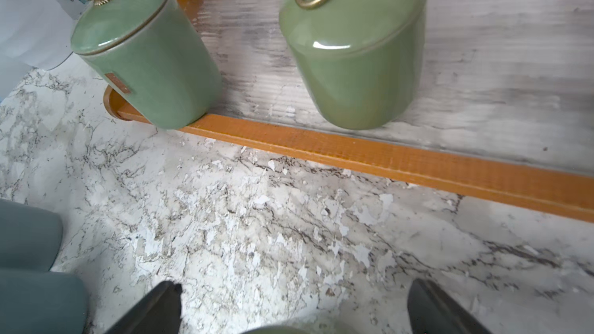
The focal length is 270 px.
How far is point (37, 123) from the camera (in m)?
0.387
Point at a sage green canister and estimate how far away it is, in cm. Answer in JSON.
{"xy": [353, 6], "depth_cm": 11.8}
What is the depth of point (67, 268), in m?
0.251
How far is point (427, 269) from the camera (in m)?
0.152
